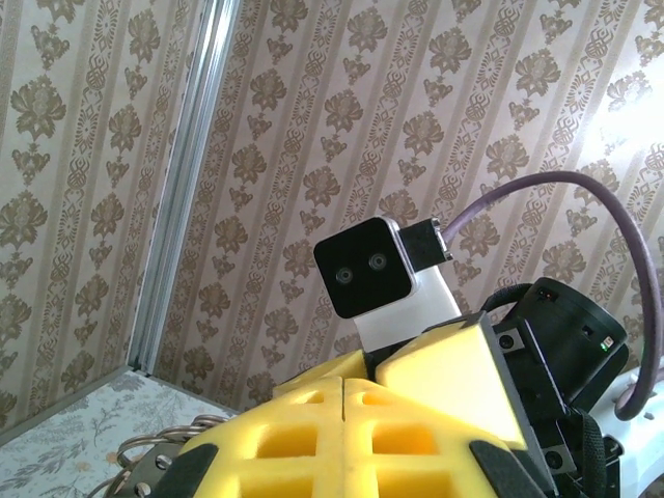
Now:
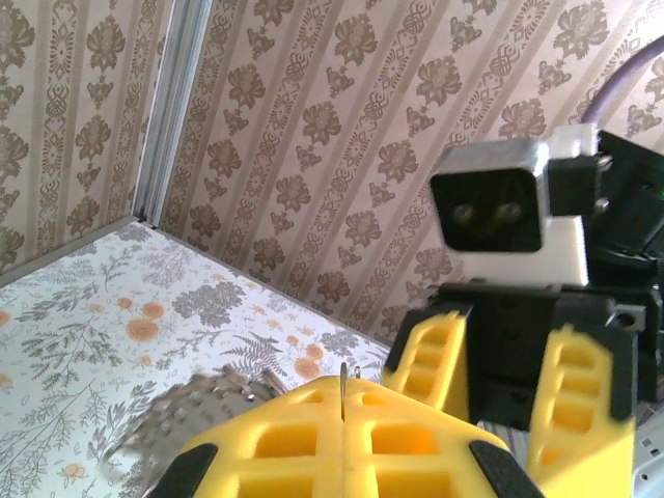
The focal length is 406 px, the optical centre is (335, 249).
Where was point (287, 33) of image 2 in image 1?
[263, 188]
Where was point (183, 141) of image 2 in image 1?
[175, 289]
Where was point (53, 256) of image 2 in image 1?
[44, 416]
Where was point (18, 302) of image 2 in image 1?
[2, 469]
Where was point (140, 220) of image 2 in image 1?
[134, 369]
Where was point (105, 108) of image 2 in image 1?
[104, 267]
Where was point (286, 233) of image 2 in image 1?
[278, 366]
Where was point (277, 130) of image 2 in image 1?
[261, 269]
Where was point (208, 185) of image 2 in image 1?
[200, 327]
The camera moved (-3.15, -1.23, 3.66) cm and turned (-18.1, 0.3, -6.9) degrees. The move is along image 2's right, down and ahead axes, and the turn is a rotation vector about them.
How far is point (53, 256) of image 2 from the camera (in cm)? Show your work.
In image 1: (44, 416)
Lens distortion: small
Without the rotation = (44, 416) rotated by (18.1, -0.3, 6.9) degrees = (49, 247)
Parallax in y = 247 − 256 = -9 px, too small to triangulate
Depth by eye ≈ 59.3 cm
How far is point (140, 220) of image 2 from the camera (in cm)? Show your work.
In image 1: (134, 369)
Lens distortion: small
Without the rotation = (134, 369) rotated by (18.1, -0.3, 6.9) degrees = (133, 214)
Parallax in x = 133 − 140 = -7 px, too small to triangulate
Depth by eye ≈ 79.1 cm
